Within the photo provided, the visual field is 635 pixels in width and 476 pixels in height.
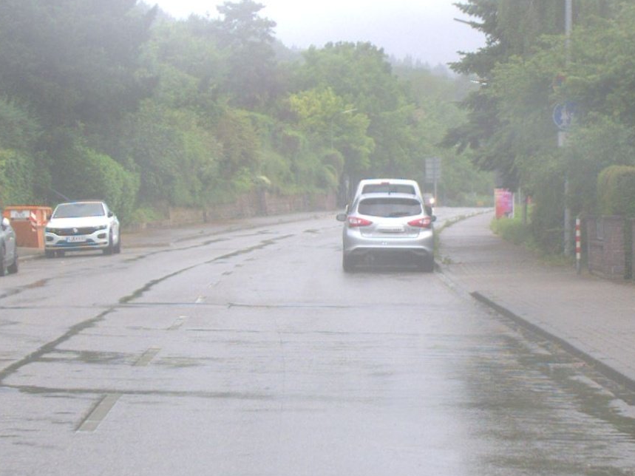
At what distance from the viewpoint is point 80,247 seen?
220ft

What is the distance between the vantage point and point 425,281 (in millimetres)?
48400

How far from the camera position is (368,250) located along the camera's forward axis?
4853 centimetres

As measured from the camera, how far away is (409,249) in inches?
1907

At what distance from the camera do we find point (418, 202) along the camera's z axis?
48611 mm

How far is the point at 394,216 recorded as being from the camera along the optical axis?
160 ft

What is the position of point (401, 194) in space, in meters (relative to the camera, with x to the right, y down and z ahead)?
(1.60, -0.83, 48.80)

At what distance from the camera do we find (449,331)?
48692 millimetres

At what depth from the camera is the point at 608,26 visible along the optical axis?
6010 centimetres

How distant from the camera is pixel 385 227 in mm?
48531
